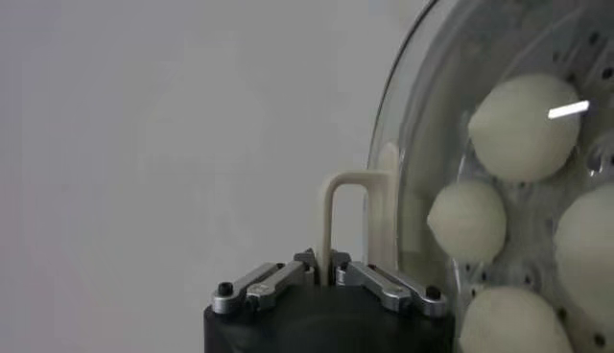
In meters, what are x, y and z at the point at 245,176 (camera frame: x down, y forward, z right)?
(-0.003, 0.535, -0.108)

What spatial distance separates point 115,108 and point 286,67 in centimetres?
30.1

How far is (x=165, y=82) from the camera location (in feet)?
1.772

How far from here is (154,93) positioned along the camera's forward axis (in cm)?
53.9

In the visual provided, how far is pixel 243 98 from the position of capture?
1.785ft

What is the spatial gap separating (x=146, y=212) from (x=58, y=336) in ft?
0.786

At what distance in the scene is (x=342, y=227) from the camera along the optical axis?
1.769 feet

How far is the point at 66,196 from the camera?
20.54 inches

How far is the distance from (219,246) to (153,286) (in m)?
0.124

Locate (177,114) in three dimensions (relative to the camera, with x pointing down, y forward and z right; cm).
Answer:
(-10.8, 53.8, -22.4)

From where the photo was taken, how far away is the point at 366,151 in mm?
548

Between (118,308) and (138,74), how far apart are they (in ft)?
1.289

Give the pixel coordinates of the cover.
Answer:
(427,134)

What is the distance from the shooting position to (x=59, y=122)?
528 millimetres

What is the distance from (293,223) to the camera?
0.533m
